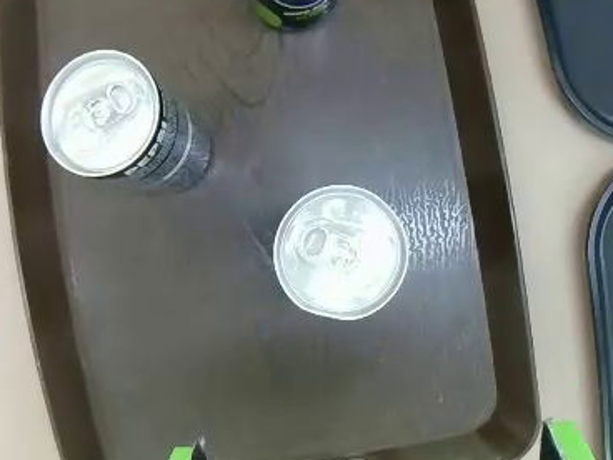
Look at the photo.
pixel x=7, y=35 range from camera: 13 in
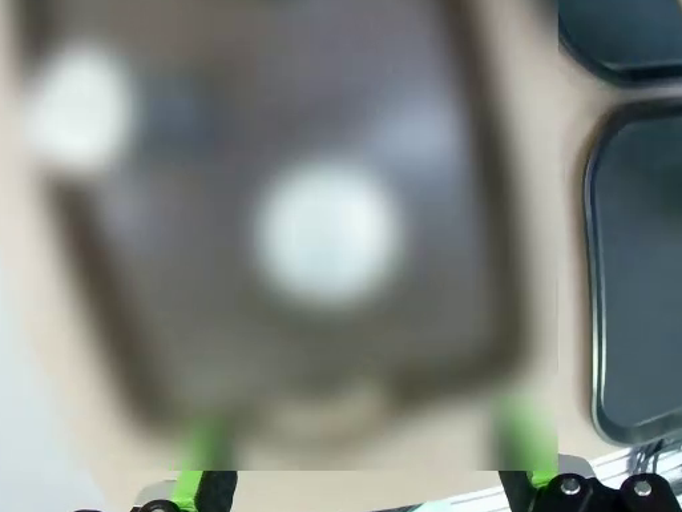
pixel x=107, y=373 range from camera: 12 in
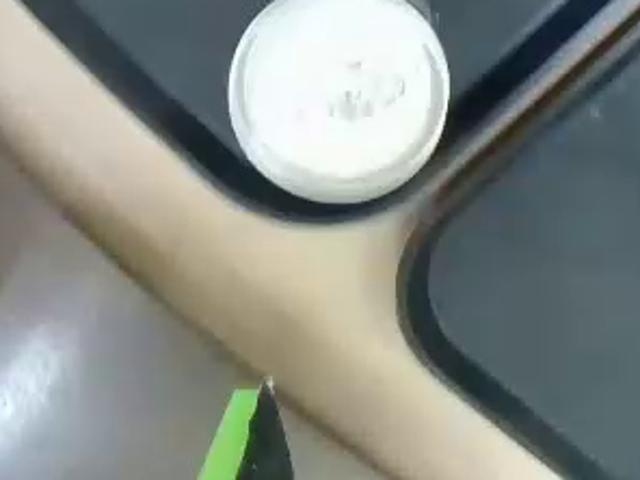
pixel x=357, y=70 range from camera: 7 in
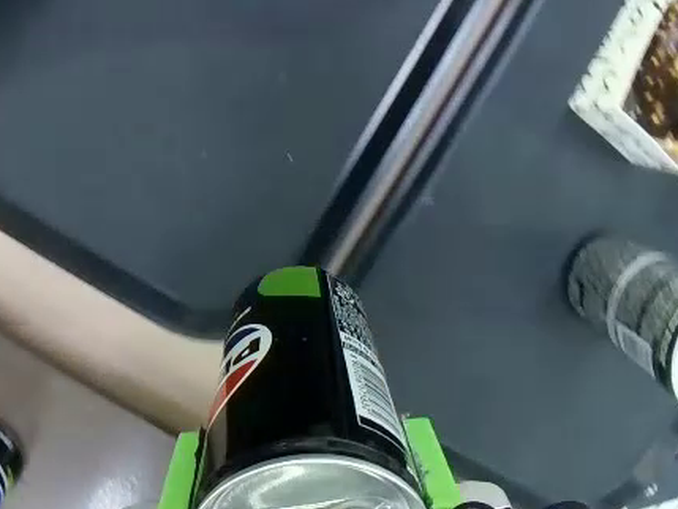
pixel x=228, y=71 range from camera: 11 in
